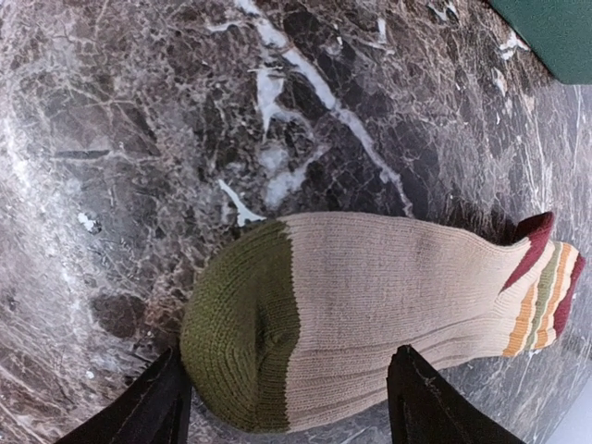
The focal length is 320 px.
If the tan sock stays put, does the striped cuff need a nudge closer to the camera or farther from the camera to meet it? Closer
Along the horizontal axis, is the gripper to the left of the striped cuff? Yes
Keeping the gripper still, would the tan sock need to go left to be in line with it? Yes
